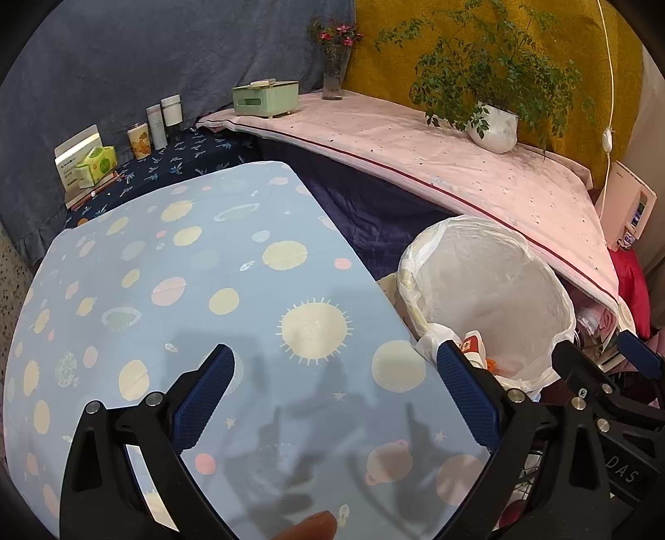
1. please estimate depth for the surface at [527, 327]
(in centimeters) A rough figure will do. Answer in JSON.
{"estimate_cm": 31}
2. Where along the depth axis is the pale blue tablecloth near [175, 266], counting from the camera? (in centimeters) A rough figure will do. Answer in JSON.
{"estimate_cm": 29}
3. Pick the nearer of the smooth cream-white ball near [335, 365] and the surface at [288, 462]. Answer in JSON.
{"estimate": null}
